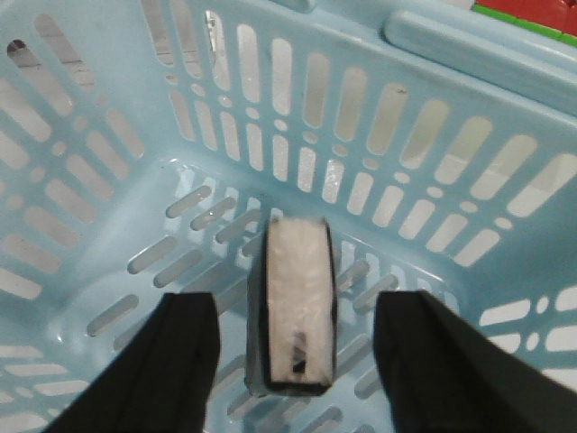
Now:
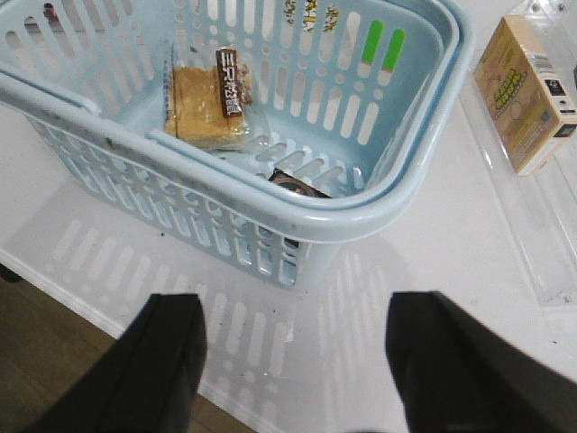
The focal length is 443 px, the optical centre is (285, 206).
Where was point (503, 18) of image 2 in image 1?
out of view
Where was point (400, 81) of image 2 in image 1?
[556, 221]
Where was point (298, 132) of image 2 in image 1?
[358, 231]
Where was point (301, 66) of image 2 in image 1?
[368, 165]
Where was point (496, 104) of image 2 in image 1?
out of view
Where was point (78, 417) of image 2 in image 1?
on the gripper
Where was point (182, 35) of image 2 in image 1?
[179, 101]
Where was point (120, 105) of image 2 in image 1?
[93, 209]
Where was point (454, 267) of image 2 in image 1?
out of view
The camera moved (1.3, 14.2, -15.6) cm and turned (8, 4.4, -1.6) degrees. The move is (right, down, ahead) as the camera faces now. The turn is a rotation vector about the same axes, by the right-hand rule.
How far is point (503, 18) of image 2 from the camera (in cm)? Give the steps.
In image 1: out of view, so can't triangulate
Depth by eye ≈ 48.1 cm
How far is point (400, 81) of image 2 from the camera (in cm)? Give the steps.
In image 1: (556, 221)
Lens distortion: small
With the camera's turn undone = (556, 221) rotated by (-8, -4.4, 1.6) degrees = (514, 289)
Shift in y = 289 - 81 = 208 px
Pixels from centre = 289 - 206 = 83 px
Depth = (focal length * move down - pixels from centre * move ahead) / shift = (443 * 14.2 - 83 * (-15.6)) / 208 = (6290.6 - (-1294.8)) / 208 = 7585.4 / 208 = 36.5 cm
